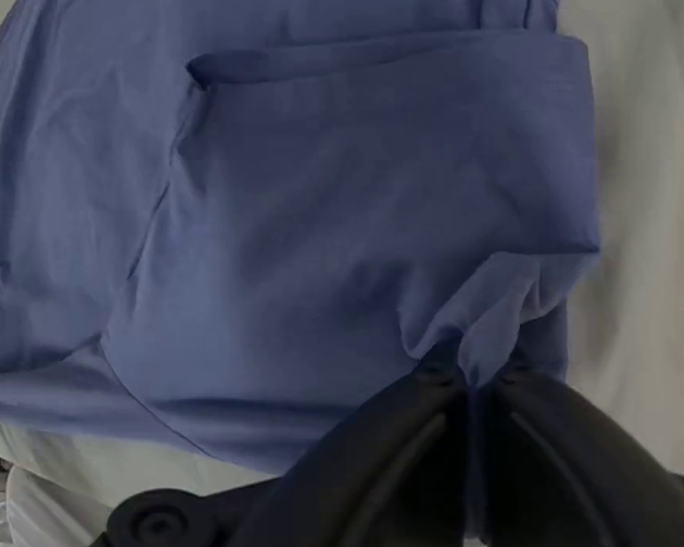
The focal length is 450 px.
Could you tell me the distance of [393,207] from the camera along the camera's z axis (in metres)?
0.153

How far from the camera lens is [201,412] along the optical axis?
225mm

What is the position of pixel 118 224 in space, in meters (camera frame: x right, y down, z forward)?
(-0.124, -0.020, 0.232)

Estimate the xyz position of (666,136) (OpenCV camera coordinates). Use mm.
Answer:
(94, -37, 101)

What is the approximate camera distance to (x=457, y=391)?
0.299 feet

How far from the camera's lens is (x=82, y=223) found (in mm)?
246

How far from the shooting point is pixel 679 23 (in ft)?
0.304

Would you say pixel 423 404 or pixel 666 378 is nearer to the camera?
pixel 423 404

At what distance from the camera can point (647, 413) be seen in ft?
0.376

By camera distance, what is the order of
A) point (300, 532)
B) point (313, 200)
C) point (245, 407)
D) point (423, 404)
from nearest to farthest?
point (300, 532) → point (423, 404) → point (313, 200) → point (245, 407)

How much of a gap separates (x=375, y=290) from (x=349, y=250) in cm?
1.7

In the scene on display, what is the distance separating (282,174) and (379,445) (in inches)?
4.87

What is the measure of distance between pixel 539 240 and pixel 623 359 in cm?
4.6

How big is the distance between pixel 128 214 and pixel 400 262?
15.6 centimetres

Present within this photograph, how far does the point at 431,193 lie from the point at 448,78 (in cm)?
4.0

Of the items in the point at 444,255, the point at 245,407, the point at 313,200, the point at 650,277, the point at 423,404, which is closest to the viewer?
the point at 423,404

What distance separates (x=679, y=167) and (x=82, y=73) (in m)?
0.311

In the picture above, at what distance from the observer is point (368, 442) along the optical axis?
0.256 ft

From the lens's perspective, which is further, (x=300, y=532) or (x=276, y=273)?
(x=276, y=273)

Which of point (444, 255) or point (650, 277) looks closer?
point (650, 277)

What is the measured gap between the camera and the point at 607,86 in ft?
0.357

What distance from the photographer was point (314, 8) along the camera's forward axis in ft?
0.535

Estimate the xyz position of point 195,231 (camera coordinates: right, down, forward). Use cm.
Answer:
(-6.8, -1.7, 20.3)
